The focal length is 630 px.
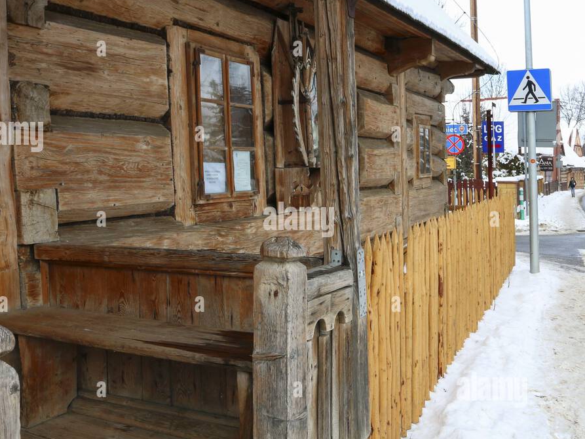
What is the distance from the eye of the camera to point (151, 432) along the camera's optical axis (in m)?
3.31

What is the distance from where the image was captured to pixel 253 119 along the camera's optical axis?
17.8 ft

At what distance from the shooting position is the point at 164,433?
3.27 m

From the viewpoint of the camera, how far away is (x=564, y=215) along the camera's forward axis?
28.3m

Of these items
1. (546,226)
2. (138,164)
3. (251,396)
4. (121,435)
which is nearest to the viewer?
(251,396)

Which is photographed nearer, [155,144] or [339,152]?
[339,152]

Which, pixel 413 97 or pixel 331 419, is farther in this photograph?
pixel 413 97

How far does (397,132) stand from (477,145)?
15649mm

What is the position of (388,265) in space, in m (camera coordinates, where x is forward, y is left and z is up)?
(4.21, -0.65, -0.31)

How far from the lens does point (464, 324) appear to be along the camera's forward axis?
713cm

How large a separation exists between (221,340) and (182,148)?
2118 mm

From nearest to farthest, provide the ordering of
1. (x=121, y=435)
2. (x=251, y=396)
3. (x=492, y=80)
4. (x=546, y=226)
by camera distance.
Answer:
(x=251, y=396) < (x=121, y=435) < (x=546, y=226) < (x=492, y=80)

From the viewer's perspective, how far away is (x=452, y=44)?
24.4 ft

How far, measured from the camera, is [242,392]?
2707mm

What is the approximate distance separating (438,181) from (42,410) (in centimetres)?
913

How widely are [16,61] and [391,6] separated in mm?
2983

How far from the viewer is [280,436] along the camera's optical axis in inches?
96.9

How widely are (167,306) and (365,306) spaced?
107 cm

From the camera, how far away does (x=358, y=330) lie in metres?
3.27

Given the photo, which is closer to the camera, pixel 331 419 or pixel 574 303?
pixel 331 419

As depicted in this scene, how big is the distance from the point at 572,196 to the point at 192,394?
51.7m

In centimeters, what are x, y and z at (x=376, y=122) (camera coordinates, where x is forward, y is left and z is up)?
(762, -101, 117)

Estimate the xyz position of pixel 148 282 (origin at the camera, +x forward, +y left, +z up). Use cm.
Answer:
(336, 77, -34)
